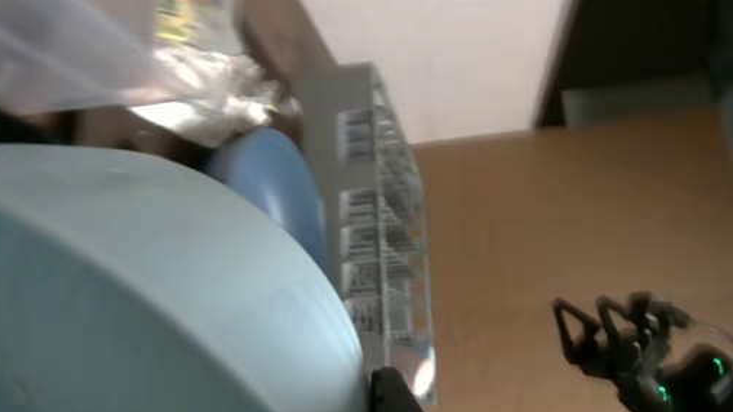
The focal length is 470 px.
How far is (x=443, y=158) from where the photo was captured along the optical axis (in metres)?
1.188

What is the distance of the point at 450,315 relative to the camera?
1102 millimetres

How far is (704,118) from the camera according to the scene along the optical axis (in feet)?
3.477

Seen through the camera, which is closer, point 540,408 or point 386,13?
point 386,13

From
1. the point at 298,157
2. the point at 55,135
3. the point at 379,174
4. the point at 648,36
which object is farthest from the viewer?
the point at 648,36

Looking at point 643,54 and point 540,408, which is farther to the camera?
point 540,408

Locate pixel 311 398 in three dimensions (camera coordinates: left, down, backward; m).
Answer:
(0.008, 0.028, -0.068)

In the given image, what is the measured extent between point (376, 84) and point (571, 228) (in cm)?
71.8

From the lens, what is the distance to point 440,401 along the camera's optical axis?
1.065 m

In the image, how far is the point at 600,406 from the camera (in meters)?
0.988

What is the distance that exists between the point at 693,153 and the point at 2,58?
1.239 m

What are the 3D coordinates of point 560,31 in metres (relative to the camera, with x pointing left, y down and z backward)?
(-0.319, -0.286, -0.782)

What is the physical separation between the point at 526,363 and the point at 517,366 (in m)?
0.020

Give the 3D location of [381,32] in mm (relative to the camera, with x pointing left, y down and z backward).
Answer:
(-22, -262, -725)

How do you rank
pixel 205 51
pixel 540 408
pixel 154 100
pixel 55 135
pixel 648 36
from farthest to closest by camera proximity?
1. pixel 540 408
2. pixel 648 36
3. pixel 205 51
4. pixel 55 135
5. pixel 154 100

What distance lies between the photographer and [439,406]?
106.3cm

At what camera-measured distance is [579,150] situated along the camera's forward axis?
111.1 cm

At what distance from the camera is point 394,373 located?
0.286 feet

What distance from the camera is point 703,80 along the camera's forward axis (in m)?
1.073

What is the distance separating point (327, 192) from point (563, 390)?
797 millimetres

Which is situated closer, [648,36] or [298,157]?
[298,157]

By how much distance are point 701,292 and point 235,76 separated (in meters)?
1.070

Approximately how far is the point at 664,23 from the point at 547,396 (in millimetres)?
771
